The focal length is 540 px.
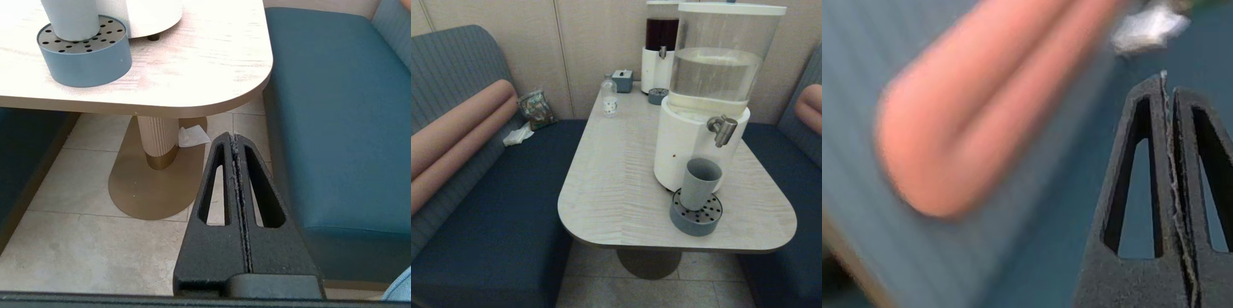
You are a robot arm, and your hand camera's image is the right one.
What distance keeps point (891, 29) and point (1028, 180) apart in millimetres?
358

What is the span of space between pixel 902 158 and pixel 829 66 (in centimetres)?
12.5

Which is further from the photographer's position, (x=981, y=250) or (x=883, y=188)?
(x=981, y=250)

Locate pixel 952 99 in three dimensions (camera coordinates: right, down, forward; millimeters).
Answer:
(-91, -68, 692)

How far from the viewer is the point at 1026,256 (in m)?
0.84

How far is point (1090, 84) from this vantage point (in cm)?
113.9

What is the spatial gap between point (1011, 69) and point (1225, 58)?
578 millimetres

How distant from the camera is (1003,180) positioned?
0.86m

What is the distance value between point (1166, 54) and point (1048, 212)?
1.809ft

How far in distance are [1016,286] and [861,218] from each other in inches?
10.54

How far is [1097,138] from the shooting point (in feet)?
3.38

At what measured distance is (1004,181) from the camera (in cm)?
85.6

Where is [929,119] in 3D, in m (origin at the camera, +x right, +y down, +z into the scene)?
(-0.113, -0.041, 0.662)

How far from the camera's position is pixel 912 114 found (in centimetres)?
65.0

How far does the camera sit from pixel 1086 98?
1121mm

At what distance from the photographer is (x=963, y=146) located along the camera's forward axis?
2.342ft

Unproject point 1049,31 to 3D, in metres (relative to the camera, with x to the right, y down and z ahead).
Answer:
(0.040, -0.209, 0.910)

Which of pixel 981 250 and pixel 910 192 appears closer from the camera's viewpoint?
pixel 910 192

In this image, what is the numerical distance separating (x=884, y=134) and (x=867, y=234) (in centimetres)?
11.3

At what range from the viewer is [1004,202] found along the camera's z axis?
33.69 inches
